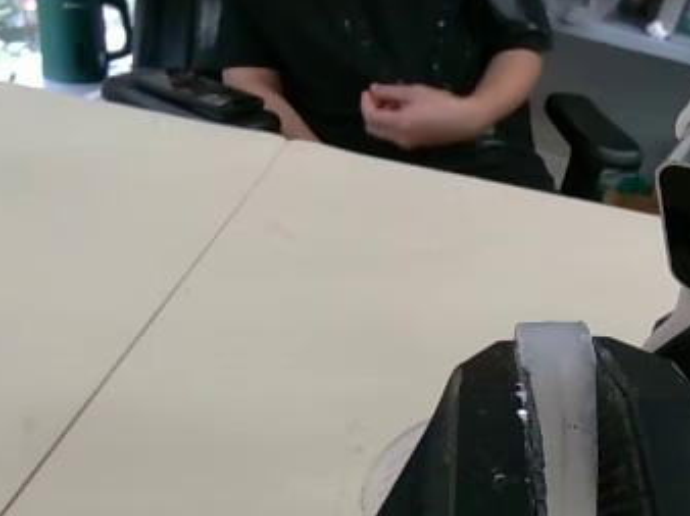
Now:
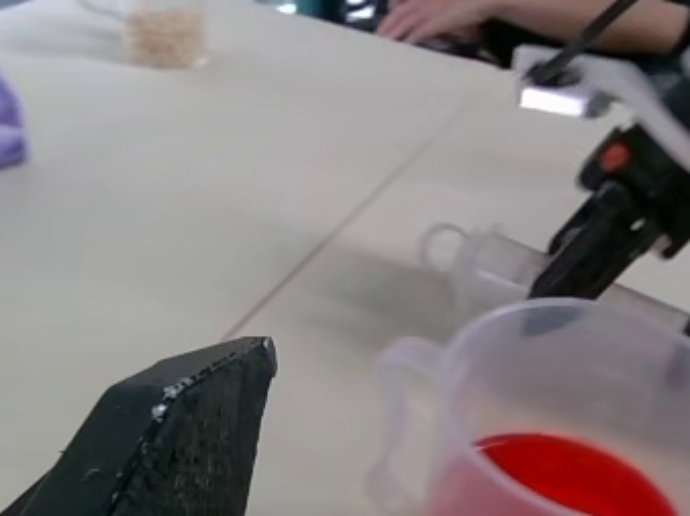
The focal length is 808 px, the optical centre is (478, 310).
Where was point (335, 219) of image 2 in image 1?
[101, 368]
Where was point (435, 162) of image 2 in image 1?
[223, 268]
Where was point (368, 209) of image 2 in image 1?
[143, 347]
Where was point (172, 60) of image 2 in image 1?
out of view
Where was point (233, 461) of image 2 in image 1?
on the gripper
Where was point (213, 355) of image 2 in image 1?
on the gripper
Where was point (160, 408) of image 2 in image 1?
on the gripper
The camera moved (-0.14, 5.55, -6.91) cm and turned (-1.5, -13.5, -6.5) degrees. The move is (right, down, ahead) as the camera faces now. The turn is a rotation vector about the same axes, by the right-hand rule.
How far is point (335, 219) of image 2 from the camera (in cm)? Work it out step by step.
Same point in image 1: (101, 368)
Lens distortion: small
With the camera's turn undone = (101, 368) rotated by (1.5, 13.5, 6.5) degrees = (311, 314)
Parallax in y = 314 - 219 = 95 px
Pixels from centre = 314 - 310 = 4 px
Depth = (focal length × move down - pixels from centre × move ahead) / parallax = (808 × 5.55 - 4 × (-6.91)) / 95 = (4484.4 - (-27.64)) / 95 = 4512.04 / 95 = 47.5 cm
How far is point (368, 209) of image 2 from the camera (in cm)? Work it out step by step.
Same point in image 1: (143, 347)
Lens distortion: small
With the camera's turn undone = (143, 347) rotated by (1.5, 13.5, 6.5) degrees = (349, 299)
Parallax in y = 299 - 209 = 90 px
Pixels from centre = 299 - 310 = -11 px
Depth = (focal length × move down - pixels from centre × move ahead) / parallax = (808 × 5.55 - (-11) × (-6.91)) / 90 = (4484.4 - 76.01) / 90 = 4408.39 / 90 = 49.0 cm
